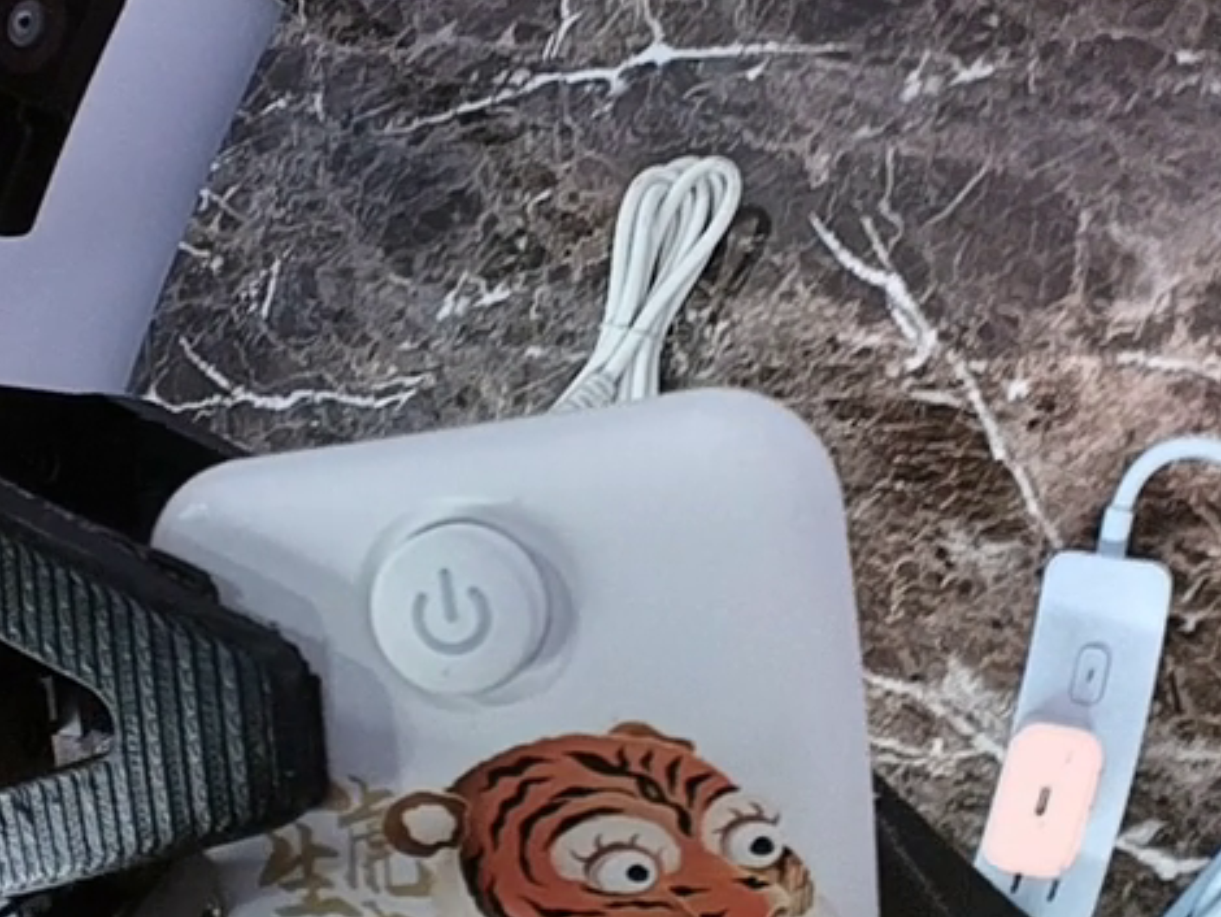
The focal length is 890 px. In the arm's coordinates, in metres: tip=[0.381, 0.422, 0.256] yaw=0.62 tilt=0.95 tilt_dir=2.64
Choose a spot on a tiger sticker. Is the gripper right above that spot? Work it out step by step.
Tiger sticker: pixel (598, 861)
Going straight down, the gripper lands at: (540, 820)
Error right in the image ≈ 0.024 m
Error up in the image ≈ 0.003 m
Image right, in the arm's axes = (cos(yaw), sin(yaw)) = (cos(0.62), sin(0.62)) = (0.814, 0.581)
Image up, in the arm's axes = (-sin(yaw), cos(yaw)) = (-0.581, 0.814)
Move = error right × image right + error up × image up = 0.024 × (0.814, 0.581) + 0.003 × (-0.581, 0.814) = (0.018, 0.016) m
Goal = tip + move = (0.381, 0.422) + (0.018, 0.016) = (0.399, 0.438) m
Length of the move = √(0.018² + 0.016²) = 0.024 m
Lined up (within 0.02 m)? 0.024 ≥ 0.02, so no
